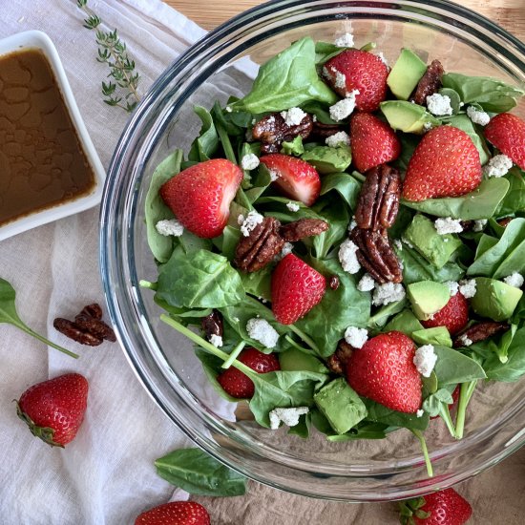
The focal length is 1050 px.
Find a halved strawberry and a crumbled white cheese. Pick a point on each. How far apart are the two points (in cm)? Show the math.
Halved strawberry: at (203, 196), depth ≈ 46.8 cm
Crumbled white cheese: at (286, 416), depth ≈ 49.0 cm
Gap in the image plane ≈ 10.8 cm
Depth gap = 49.0 - 46.8 = 2.2 cm
Distance = √(gap in the image plane² + depth gap²) = √(10.8² + 2.2²) = 11.0 cm
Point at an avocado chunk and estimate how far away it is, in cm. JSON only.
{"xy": [341, 406], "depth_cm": 48.1}
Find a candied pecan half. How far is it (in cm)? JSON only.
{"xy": [379, 199], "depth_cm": 47.0}
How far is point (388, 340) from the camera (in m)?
0.478
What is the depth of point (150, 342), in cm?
51.9
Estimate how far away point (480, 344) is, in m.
0.492
